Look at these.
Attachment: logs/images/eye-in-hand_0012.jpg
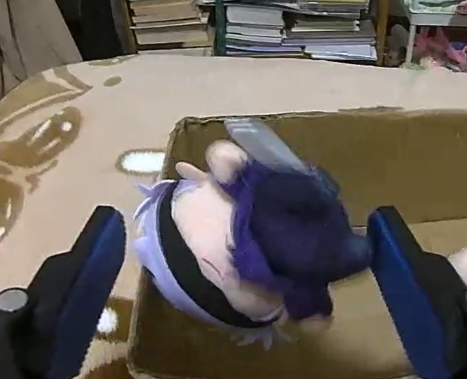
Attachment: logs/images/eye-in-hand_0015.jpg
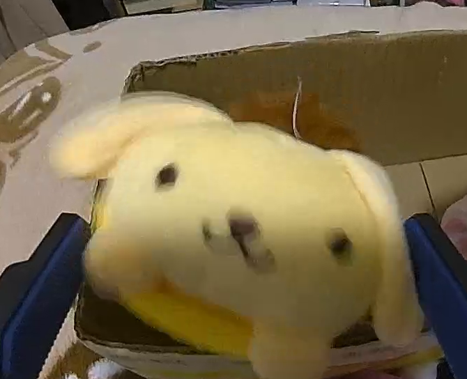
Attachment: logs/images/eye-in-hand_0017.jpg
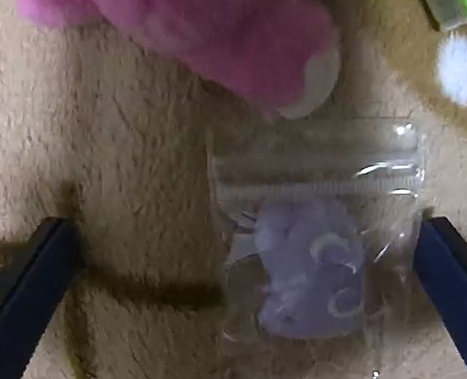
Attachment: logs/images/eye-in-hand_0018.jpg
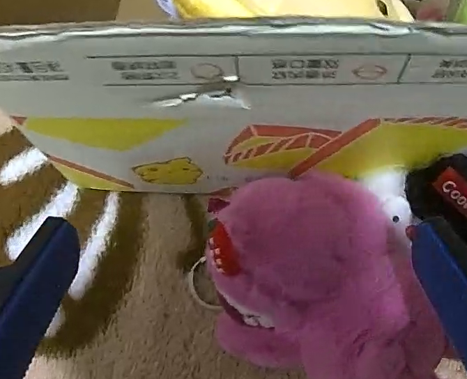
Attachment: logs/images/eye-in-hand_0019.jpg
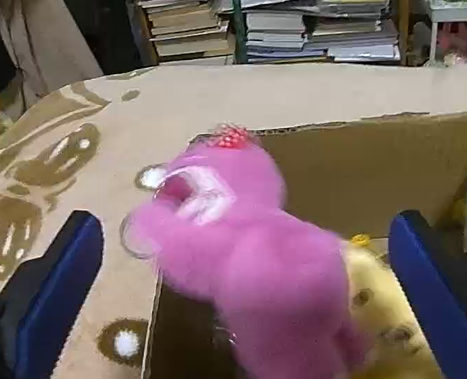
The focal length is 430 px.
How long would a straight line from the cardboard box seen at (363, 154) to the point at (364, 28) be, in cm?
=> 92.9 cm.
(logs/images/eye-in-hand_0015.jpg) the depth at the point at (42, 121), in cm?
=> 38.3 cm.
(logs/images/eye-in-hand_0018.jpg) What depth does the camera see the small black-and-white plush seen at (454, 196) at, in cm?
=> 13.7 cm.
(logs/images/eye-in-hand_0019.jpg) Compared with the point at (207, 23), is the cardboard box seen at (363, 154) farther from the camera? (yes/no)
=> No.
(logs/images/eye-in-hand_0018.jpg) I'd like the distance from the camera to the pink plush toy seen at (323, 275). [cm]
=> 13.1 cm.
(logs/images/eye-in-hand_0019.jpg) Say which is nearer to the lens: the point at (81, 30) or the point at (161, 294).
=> The point at (161, 294).
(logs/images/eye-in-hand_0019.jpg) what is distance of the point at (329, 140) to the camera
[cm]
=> 22.1 cm.
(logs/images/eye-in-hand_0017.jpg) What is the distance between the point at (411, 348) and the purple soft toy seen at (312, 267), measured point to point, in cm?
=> 4.3 cm.
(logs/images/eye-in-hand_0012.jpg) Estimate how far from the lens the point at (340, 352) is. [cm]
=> 25.2 cm.
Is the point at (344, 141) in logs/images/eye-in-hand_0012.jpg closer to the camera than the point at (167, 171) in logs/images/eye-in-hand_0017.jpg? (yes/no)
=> No.
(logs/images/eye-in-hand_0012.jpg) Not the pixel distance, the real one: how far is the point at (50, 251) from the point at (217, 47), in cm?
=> 85.3 cm.
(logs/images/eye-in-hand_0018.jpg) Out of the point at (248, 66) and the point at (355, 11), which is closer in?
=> The point at (248, 66).
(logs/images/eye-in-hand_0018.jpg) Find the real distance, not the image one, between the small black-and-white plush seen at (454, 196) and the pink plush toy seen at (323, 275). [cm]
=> 5.4 cm.
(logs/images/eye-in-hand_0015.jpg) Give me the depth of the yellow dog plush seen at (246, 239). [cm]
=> 9.4 cm.
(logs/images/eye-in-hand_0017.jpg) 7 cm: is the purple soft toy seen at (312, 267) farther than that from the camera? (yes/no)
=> Yes.
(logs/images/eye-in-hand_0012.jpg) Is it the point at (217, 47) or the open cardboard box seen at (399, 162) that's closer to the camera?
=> The open cardboard box seen at (399, 162).
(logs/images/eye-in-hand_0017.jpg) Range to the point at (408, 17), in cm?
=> 11.3 cm.
